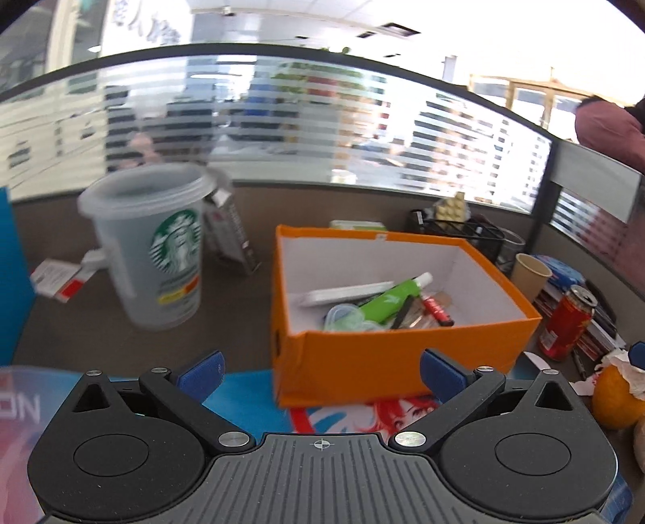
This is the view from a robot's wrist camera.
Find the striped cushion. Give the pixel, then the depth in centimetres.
I can't tell, because I don't see any striped cushion.
Find the orange cardboard box. Give the pixel, then the depth in centimetres.
(387, 323), 35.8 cm
